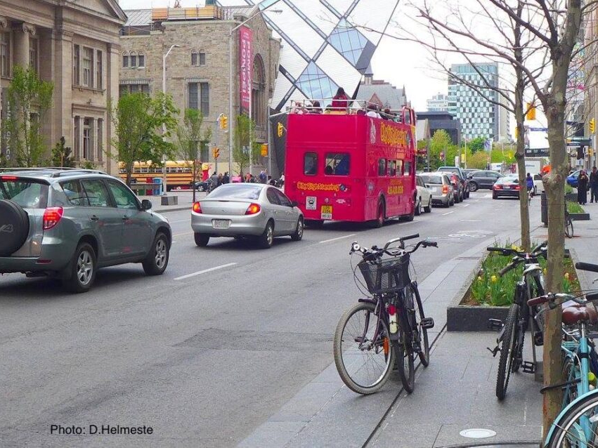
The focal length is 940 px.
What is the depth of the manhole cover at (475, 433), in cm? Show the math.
Endpoints: (459, 433), (496, 433)
Physical size ≈ 23.0 cm
Size in pixels = 496 - 459 = 37 px
Distance from the camera = focal length · physical size / size in pixels = 940 · 23.0 / 37 = 584.3 cm
